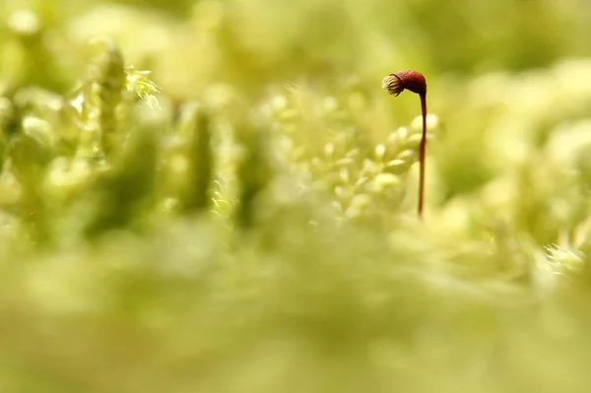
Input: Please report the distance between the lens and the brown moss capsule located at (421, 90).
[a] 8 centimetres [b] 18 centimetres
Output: [a] 8 centimetres
